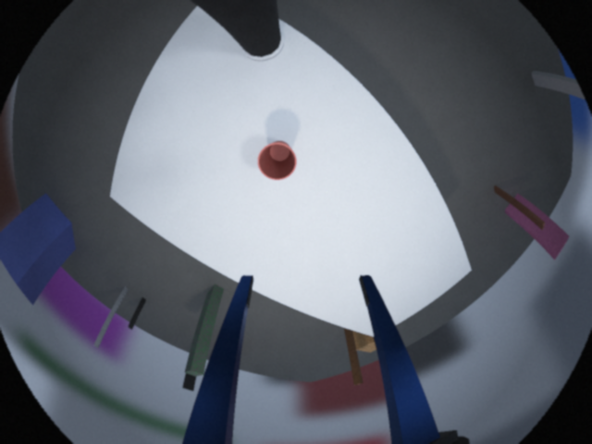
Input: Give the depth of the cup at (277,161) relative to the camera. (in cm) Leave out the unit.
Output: 42.4
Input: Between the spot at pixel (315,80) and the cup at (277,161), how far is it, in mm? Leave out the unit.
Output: 204
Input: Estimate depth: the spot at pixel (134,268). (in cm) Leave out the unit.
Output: 168.0
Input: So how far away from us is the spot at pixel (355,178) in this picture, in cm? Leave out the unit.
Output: 46.0
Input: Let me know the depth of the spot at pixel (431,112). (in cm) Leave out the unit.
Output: 95.2
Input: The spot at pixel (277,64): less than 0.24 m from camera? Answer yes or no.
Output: no
